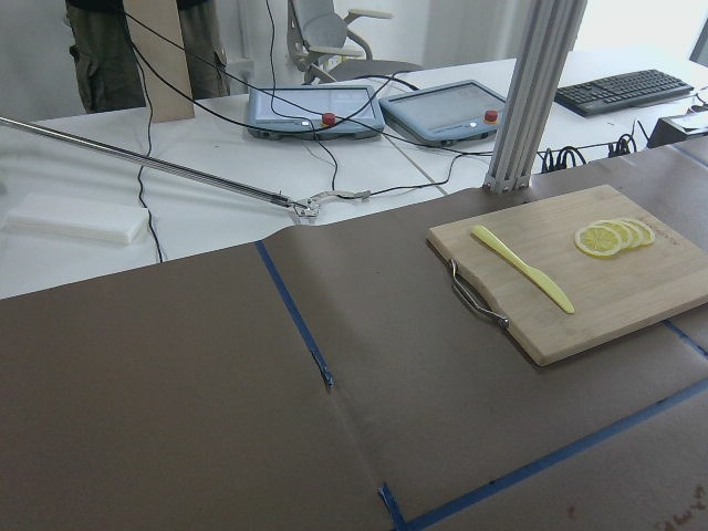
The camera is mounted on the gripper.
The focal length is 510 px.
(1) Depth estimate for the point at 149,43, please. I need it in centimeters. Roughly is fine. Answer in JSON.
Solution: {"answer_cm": 102}
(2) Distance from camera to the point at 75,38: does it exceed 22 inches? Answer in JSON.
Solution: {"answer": true}
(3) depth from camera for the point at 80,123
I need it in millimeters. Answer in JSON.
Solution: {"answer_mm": 1102}
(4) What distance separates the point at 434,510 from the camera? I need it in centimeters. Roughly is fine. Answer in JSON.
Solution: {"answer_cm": 43}
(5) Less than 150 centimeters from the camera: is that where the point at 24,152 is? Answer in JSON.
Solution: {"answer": true}
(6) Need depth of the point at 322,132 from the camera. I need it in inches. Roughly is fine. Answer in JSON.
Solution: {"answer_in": 43}
